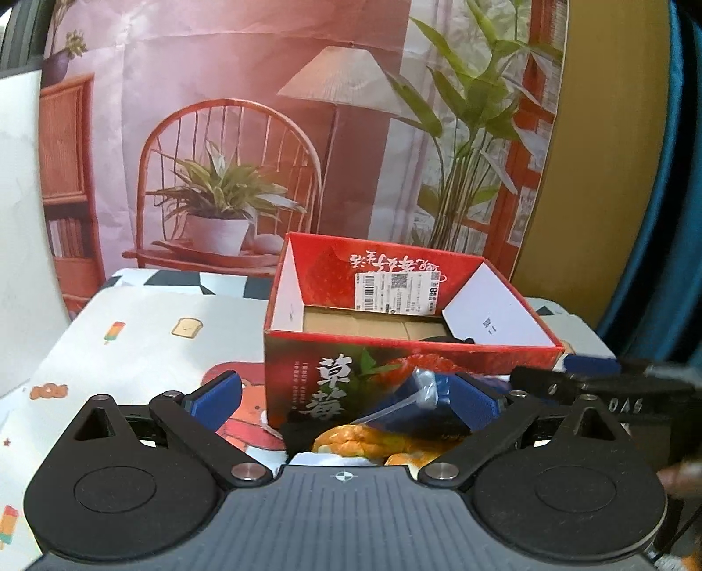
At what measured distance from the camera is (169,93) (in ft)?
1.620

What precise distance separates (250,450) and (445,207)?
0.612m

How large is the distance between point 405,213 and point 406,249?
25.2 centimetres

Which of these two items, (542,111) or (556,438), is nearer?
(556,438)

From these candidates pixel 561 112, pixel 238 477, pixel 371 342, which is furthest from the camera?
pixel 561 112

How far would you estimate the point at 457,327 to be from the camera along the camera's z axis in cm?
46.8

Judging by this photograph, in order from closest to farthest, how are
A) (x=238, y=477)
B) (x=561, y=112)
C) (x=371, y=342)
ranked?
1. (x=238, y=477)
2. (x=371, y=342)
3. (x=561, y=112)

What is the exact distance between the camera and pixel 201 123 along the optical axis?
54.0 centimetres

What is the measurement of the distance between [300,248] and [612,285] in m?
0.763

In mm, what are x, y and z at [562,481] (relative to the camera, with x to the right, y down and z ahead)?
(45, 38, 48)

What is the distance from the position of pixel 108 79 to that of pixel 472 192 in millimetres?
850

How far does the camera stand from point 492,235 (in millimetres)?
720

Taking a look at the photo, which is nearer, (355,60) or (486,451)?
(486,451)

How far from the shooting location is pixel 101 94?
1.490 feet

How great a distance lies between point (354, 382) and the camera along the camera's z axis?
0.286 meters

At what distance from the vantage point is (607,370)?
0.211 meters

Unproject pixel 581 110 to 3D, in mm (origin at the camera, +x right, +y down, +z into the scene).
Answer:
(553, -434, 525)

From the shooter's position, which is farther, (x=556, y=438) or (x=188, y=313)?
(x=188, y=313)

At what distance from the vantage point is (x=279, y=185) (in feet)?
2.072

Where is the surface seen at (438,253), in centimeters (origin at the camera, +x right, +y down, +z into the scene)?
(14.0, -6.4, 47.2)

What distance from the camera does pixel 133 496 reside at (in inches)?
1.73

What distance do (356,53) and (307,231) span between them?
1.275 ft

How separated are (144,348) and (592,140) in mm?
967
